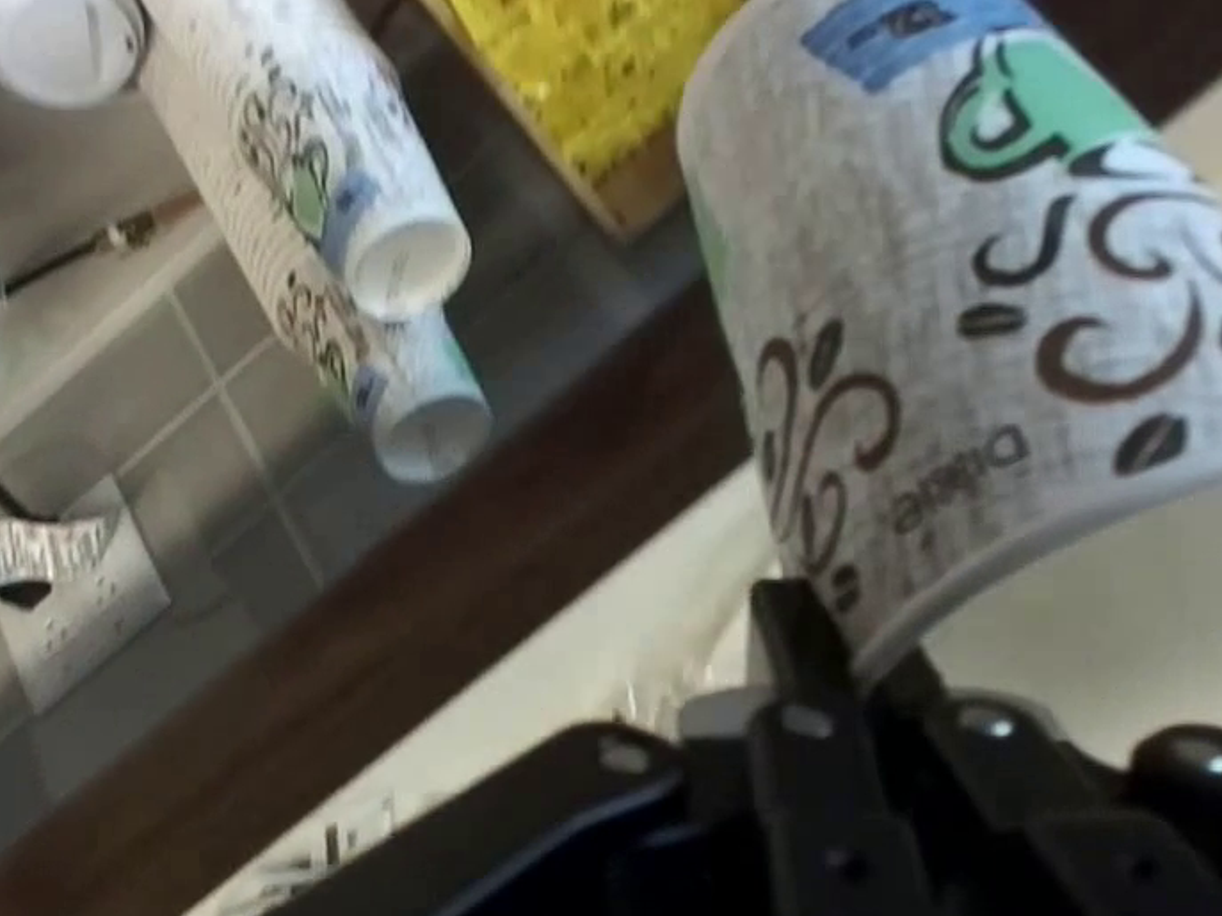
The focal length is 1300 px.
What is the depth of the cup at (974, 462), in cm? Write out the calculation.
True span: about 6.8 cm
Edge pixels: (835, 619), (1215, 193)
Span in pixels = sqrt((1215 - 835)^2 + (619 - 193)^2) = 571 px
Depth = focal length * true span / span in pixels = 1300 * 6.8 / 571 = 15.5 cm
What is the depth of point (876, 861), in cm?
9.8
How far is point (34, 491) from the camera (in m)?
0.92
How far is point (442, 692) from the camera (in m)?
0.37
